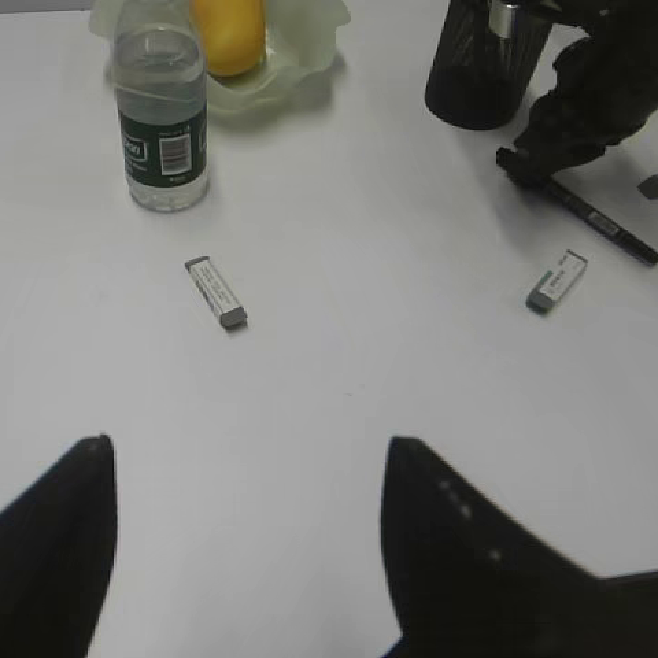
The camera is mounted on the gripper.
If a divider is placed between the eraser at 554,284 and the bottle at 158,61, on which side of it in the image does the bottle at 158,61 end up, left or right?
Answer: left
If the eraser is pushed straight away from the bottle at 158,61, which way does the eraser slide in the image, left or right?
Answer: right
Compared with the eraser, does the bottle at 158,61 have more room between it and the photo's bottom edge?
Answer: yes
